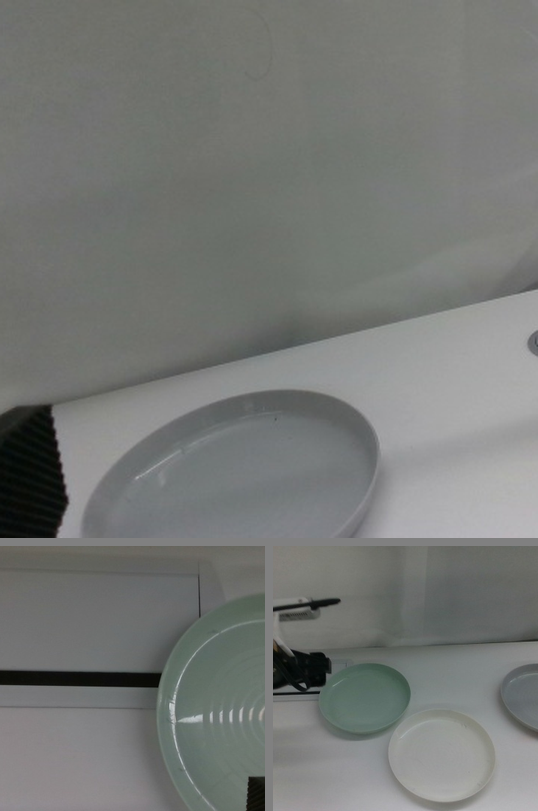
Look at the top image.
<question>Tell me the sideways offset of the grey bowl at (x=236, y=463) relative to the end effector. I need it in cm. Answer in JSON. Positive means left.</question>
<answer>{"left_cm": 6.2}</answer>
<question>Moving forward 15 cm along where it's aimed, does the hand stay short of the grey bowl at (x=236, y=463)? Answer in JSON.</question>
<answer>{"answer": true}</answer>
